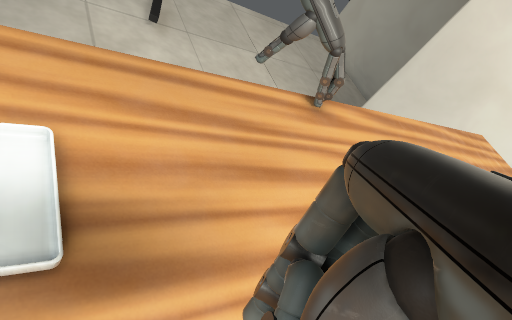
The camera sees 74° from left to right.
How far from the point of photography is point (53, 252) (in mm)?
253

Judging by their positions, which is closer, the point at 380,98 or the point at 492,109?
the point at 492,109

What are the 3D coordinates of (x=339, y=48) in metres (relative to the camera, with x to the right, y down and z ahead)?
(0.141, -0.188, 0.573)

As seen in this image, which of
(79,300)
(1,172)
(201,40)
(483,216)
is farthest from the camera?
(201,40)

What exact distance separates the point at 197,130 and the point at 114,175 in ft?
0.433

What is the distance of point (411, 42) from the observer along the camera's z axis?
2.883 meters

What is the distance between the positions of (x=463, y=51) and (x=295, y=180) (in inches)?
55.84

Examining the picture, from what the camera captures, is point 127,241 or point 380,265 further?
point 127,241

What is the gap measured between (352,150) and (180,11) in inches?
97.35

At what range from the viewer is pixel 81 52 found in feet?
1.333

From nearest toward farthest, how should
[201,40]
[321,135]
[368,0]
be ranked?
1. [321,135]
2. [201,40]
3. [368,0]

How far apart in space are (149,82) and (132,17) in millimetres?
1790

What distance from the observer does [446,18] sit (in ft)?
8.758

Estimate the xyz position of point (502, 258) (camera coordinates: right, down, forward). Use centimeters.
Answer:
(4.5, 1.8, 6.1)

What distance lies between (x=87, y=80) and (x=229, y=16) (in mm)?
2565

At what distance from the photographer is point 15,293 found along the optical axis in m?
0.229

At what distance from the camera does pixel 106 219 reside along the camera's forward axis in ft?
0.966

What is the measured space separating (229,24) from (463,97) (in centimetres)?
177.2

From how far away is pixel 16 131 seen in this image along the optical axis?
29.3 cm

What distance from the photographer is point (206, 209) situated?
360mm

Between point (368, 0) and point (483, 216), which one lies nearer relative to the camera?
point (483, 216)

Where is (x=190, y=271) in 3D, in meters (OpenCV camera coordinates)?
(-0.059, 0.101, 0.306)

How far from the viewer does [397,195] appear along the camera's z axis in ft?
0.314
